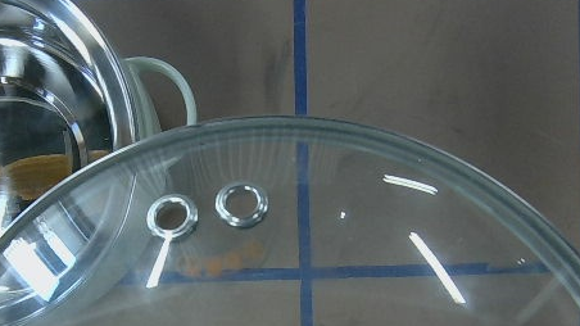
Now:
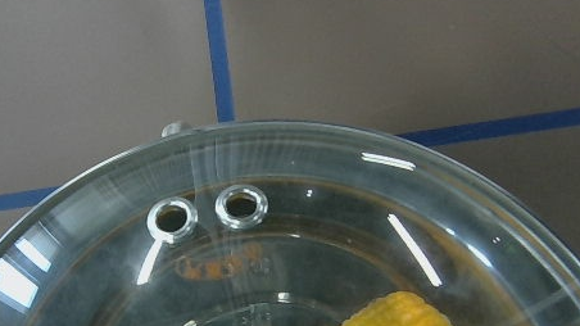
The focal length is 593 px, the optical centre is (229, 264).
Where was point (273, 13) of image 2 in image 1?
out of view
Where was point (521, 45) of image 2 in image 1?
out of view
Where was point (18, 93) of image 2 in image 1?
out of view
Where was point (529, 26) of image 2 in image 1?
out of view
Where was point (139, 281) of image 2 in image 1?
out of view
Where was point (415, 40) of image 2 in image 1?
out of view
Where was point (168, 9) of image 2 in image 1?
out of view
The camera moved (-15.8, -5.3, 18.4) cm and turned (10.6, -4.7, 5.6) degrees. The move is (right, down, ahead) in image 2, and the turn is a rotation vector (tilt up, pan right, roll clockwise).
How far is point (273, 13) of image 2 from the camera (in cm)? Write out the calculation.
Match in image 1: out of view, so can't triangulate
Depth by eye ≈ 35.2 cm
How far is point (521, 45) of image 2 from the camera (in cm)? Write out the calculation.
Match in image 1: out of view, so can't triangulate
Depth by eye ≈ 33.6 cm
